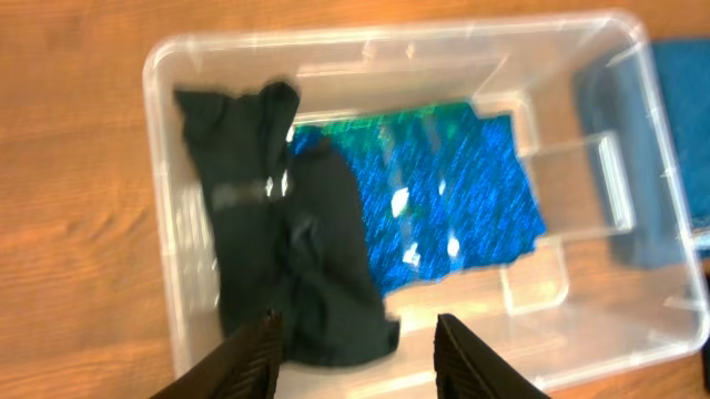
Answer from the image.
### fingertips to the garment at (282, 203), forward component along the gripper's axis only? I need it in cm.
Roughly 17.2 centimeters

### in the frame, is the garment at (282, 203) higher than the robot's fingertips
Yes

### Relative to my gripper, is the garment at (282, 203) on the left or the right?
Left

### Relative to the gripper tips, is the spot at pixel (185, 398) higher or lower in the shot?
Lower

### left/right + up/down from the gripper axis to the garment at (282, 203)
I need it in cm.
Left 5.5 centimeters / down 4.9 centimeters

